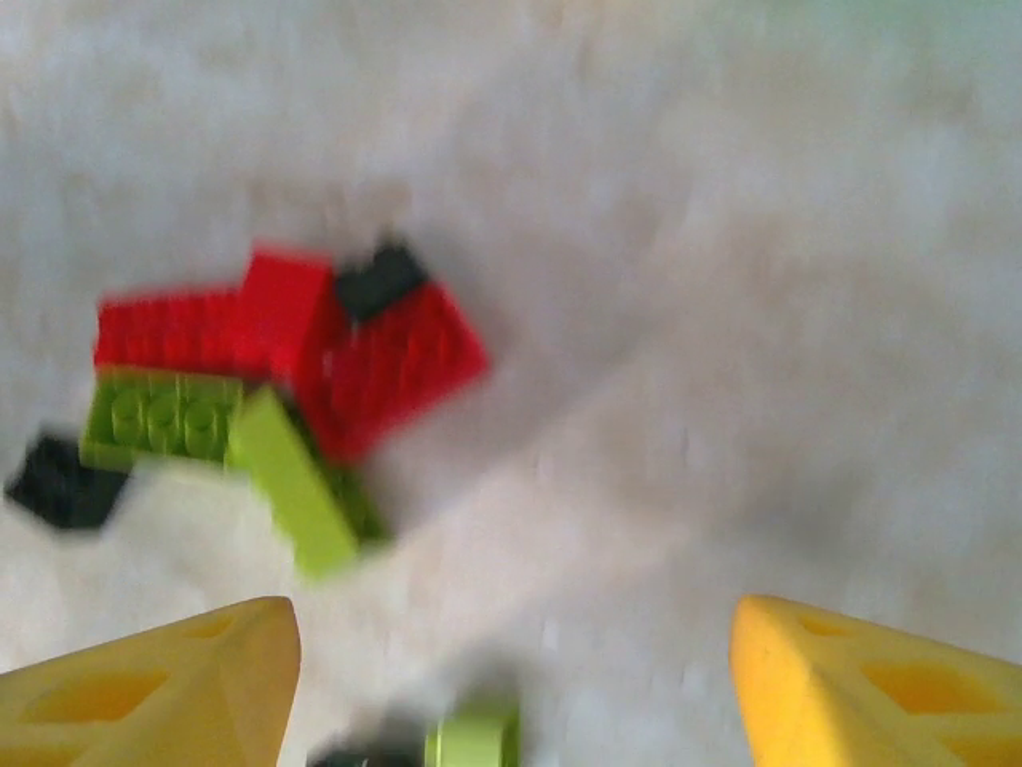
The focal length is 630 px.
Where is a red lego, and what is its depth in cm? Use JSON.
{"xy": [168, 331], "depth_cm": 23.6}
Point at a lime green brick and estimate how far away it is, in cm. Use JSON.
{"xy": [162, 414], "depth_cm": 23.3}
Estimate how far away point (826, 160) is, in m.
0.22
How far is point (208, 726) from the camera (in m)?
0.07
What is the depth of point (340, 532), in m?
0.20
